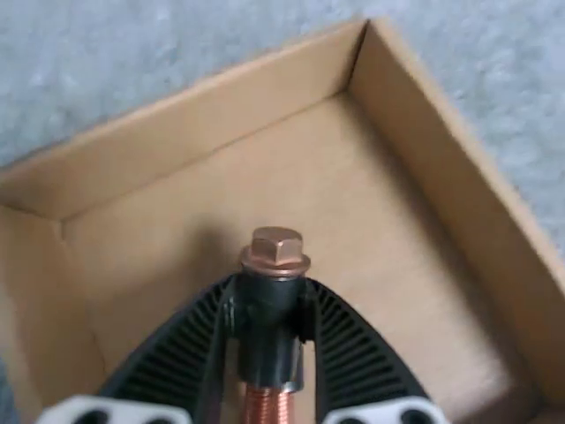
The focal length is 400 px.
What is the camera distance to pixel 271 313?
0.376 ft

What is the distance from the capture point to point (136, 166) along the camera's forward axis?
160 mm

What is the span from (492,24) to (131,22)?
0.176 metres

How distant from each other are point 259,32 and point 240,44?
0.44 inches

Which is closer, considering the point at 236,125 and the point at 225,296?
the point at 225,296

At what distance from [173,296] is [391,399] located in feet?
0.333

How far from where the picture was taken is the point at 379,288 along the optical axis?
0.154 m

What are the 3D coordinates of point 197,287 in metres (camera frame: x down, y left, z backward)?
(0.029, 0.038, -0.157)

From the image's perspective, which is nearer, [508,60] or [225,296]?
[225,296]

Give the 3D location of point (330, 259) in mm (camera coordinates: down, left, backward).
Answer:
(19, -15, -158)

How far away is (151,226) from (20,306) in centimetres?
5.4

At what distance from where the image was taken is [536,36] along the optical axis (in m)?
0.191

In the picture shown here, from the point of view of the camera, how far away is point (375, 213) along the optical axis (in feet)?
0.534

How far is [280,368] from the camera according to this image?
0.385 ft

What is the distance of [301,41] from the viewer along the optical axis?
150 millimetres

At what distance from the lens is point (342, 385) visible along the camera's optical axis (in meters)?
0.084

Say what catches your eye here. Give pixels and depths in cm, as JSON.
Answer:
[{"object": "black sleeve", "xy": [265, 311], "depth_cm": 11.5}, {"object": "cardboard box", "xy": [371, 203], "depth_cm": 16.4}, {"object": "copper bolt", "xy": [275, 252], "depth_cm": 11.4}]

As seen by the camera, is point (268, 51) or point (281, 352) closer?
point (281, 352)
